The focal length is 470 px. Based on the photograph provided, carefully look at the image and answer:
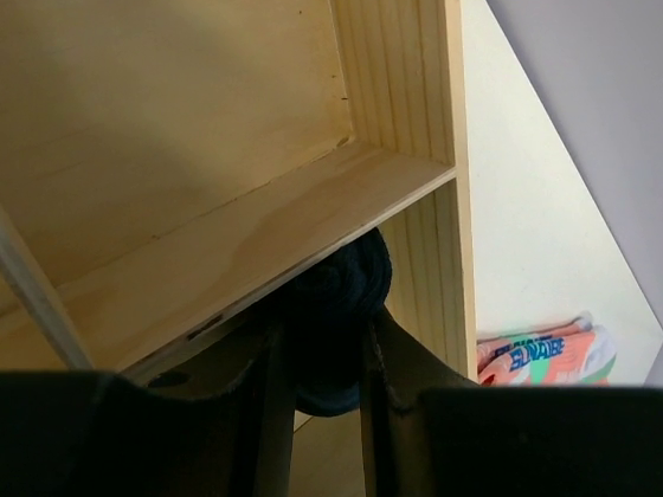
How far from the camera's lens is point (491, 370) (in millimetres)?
268

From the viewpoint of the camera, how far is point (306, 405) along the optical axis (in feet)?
0.406

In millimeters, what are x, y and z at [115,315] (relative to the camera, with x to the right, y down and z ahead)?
(-49, 15, 107)

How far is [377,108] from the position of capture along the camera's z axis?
150 millimetres

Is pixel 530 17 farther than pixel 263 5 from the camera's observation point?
Yes

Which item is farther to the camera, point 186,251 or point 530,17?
point 530,17

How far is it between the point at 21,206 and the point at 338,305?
0.257ft

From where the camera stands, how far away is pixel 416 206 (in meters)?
0.159

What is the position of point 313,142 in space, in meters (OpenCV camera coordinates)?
(-0.006, -0.036, 0.157)

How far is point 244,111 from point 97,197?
47mm

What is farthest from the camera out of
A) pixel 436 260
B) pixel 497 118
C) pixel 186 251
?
pixel 497 118

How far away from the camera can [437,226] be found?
0.156m

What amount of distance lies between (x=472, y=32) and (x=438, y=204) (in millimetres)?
94

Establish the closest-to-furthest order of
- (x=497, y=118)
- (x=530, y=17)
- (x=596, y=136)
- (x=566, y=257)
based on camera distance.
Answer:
(x=530, y=17)
(x=497, y=118)
(x=596, y=136)
(x=566, y=257)

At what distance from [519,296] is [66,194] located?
275 millimetres

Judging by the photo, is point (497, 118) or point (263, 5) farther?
point (497, 118)

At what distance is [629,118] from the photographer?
0.226 metres

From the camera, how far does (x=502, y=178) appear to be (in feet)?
0.807

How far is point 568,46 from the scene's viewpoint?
0.199 meters

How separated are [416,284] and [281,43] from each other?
0.331 ft

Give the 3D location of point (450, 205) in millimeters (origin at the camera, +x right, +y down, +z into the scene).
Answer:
(38, -14, 146)

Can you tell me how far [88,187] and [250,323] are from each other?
5.5 centimetres

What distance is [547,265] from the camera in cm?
32.1
